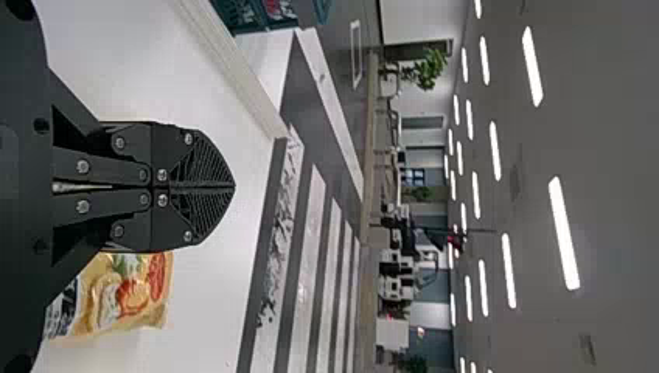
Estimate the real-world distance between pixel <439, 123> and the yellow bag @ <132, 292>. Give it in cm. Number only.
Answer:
1540.6
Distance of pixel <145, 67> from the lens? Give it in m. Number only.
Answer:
0.372
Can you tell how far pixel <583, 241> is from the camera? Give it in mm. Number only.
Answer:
3343
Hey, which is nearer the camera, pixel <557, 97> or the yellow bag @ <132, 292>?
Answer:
yellow bag @ <132, 292>
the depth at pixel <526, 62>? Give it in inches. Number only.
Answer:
202.1
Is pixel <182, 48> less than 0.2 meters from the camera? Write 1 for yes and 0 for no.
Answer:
0
